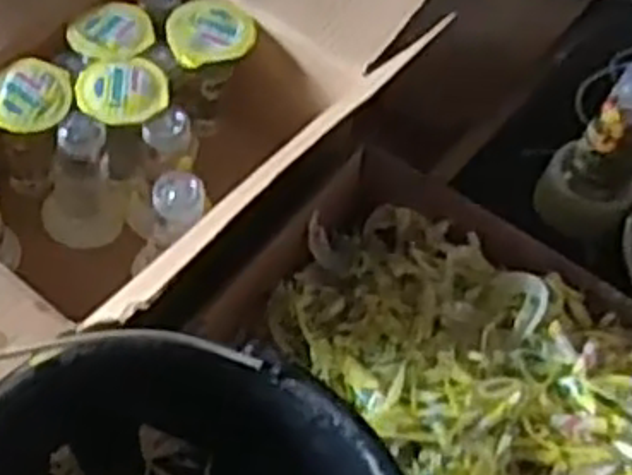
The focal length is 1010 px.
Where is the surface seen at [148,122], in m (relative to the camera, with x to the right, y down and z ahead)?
(-0.137, -0.094, 0.817)

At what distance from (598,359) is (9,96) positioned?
0.48 meters

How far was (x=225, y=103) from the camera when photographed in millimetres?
919

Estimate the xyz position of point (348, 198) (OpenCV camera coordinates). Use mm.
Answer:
(21, -31, 825)

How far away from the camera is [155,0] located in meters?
0.90

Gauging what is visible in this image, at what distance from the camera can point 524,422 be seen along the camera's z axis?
0.69 metres

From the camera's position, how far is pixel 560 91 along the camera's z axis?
1077 mm

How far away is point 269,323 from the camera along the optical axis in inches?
29.65

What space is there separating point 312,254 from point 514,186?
0.28 metres

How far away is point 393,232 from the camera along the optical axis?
2.672ft

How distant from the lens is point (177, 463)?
0.62m

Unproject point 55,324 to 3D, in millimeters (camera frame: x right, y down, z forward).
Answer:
(-178, 60, 675)

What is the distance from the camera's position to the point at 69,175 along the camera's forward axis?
82.9 centimetres

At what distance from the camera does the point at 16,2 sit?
2.818 feet
